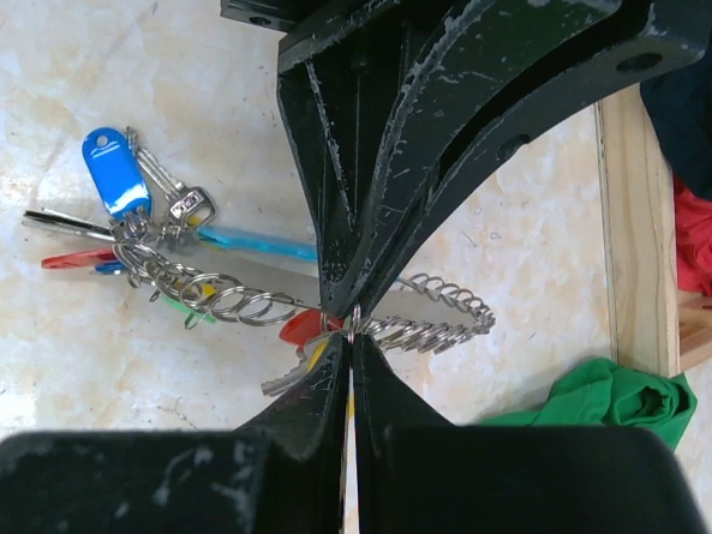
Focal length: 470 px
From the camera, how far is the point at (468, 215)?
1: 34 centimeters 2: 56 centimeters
1: 34 centimeters
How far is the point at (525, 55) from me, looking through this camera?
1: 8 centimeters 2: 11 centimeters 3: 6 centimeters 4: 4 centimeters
1: 8 centimeters
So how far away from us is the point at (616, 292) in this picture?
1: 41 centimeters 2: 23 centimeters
1: 41 centimeters
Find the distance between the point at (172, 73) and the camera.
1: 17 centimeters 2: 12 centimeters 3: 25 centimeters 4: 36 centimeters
3: 25 centimeters
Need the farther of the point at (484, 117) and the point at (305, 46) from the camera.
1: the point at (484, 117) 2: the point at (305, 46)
2: the point at (305, 46)
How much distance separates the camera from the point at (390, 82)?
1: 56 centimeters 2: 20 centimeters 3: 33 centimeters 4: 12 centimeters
4: 12 centimeters
